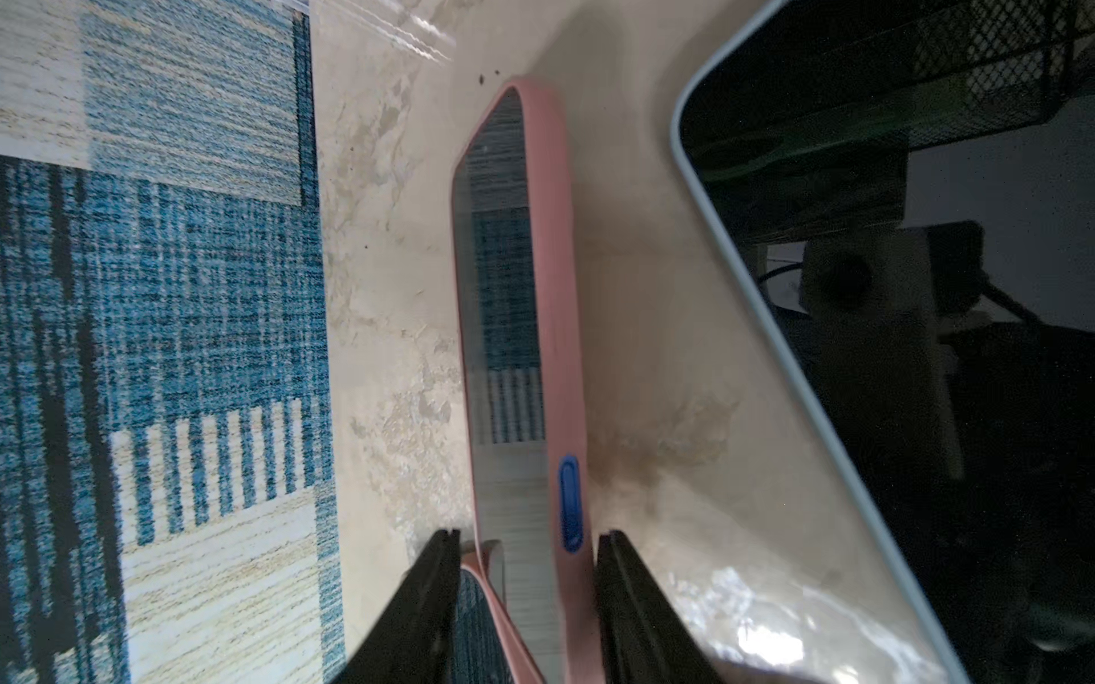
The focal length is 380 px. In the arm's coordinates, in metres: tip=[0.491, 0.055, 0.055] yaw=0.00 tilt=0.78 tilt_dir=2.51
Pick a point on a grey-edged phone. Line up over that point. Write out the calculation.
Grey-edged phone: pixel (888, 296)
Spot straight below the gripper: (592, 502)
Offset right in the image ~ 0.065 m
Offset up in the image ~ 0.057 m
Image right, in the arm's axes = (cos(yaw), sin(yaw)) = (cos(0.00), sin(0.00)) = (1.000, 0.000)
Image up, in the arm's axes = (-sin(yaw), cos(yaw)) = (0.000, 1.000)
Move = offset right * image right + offset up * image up = 0.065 * (1.000, 0.000) + 0.057 * (0.000, 1.000) = (0.065, 0.057) m
Target = tip + move = (0.491, 0.055) + (0.065, 0.057) = (0.556, 0.112) m
Length of the move = sqrt(0.065**2 + 0.057**2) = 0.086 m
Lined up already (within 0.02 m)? 0.086 >= 0.02, so no
